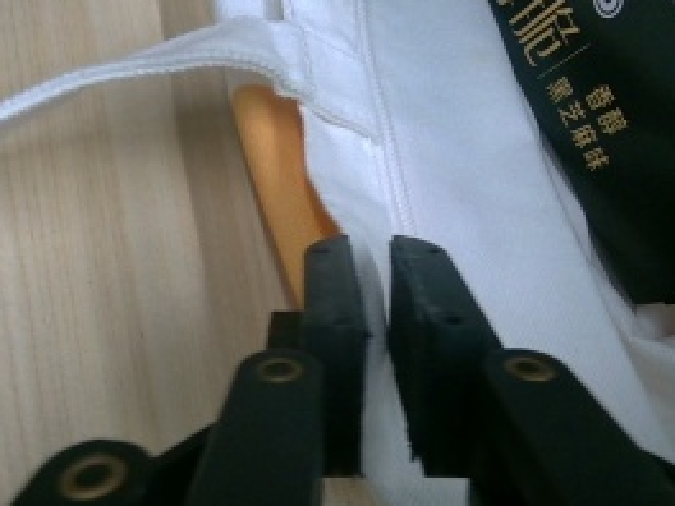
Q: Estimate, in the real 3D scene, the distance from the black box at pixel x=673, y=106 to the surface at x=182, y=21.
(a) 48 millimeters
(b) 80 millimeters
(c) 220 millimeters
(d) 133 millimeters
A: (d) 133 millimeters
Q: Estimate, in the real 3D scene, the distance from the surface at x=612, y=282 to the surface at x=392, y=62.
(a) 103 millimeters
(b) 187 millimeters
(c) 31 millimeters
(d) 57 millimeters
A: (a) 103 millimeters
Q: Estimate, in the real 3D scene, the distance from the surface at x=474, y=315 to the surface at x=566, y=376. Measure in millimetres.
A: 15 millimeters
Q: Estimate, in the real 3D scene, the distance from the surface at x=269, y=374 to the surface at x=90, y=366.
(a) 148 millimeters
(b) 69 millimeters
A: (b) 69 millimeters
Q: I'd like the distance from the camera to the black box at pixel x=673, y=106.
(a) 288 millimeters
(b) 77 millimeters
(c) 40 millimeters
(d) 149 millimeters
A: (d) 149 millimeters
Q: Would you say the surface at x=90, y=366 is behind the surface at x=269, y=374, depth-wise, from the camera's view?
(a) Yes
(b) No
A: (a) Yes
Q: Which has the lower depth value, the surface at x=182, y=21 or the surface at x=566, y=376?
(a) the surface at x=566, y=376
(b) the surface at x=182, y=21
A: (a) the surface at x=566, y=376
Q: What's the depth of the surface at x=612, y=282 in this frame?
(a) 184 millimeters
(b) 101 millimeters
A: (a) 184 millimeters
